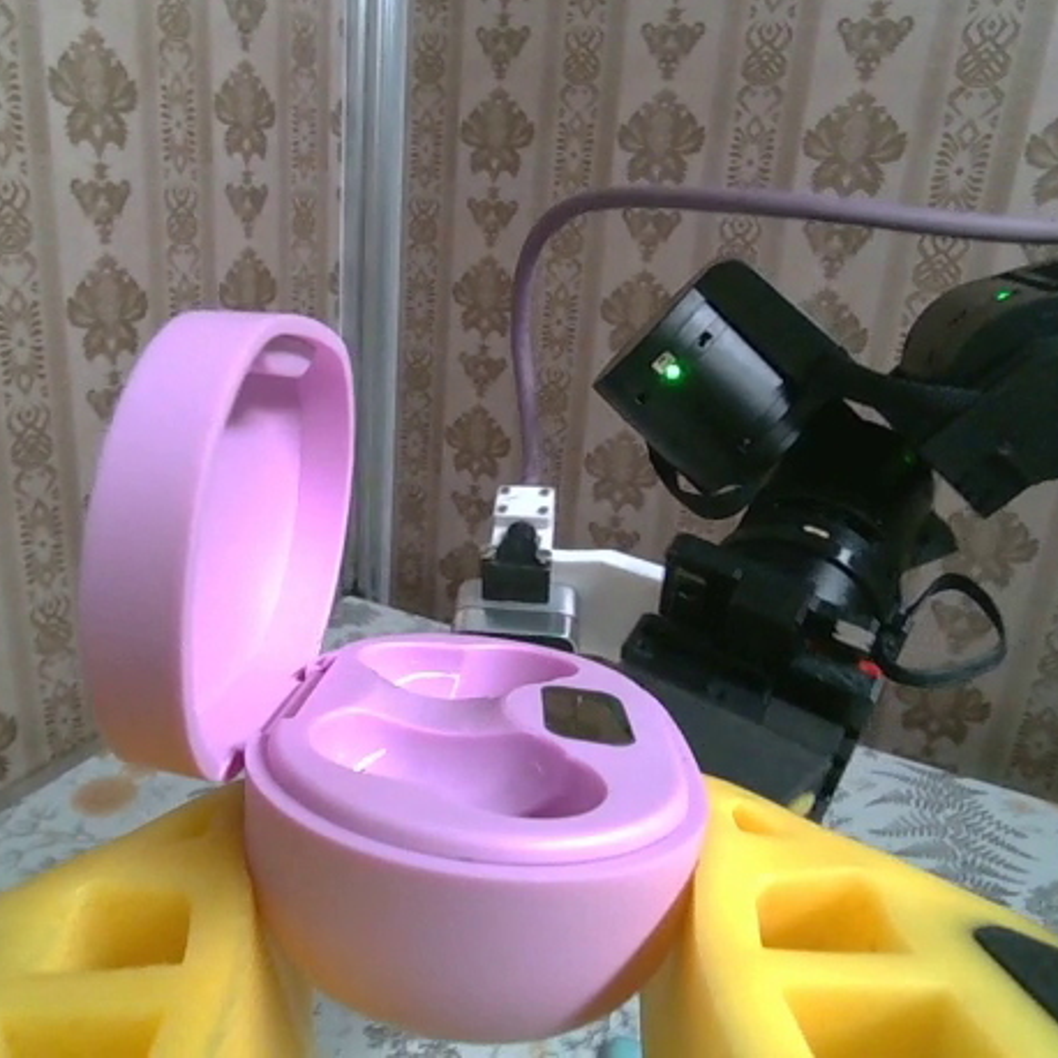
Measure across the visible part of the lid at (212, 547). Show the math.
Real size ≈ 3.6 cm
Edge pixels: (173, 770), (253, 315)
Size in the image = sqrt((253 - 173)^2 + (770 - 315)^2) = 462 px
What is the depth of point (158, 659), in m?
0.063
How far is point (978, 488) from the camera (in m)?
0.279
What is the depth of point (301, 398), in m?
0.104
